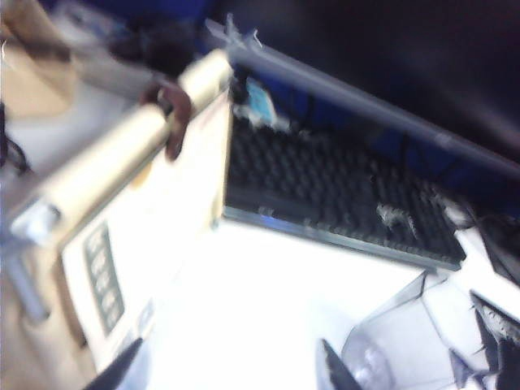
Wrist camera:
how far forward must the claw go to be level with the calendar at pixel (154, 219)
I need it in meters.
0.092 m.
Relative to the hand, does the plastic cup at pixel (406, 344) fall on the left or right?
Right.
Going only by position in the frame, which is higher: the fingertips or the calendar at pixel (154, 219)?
The calendar at pixel (154, 219).
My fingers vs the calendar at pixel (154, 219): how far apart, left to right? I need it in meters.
Left by 0.048 m.
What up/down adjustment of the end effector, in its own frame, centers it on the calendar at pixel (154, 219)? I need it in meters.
Down by 0.021 m.
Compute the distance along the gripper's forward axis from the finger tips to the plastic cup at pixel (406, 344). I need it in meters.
0.124 m.
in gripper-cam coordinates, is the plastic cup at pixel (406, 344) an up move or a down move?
Down.
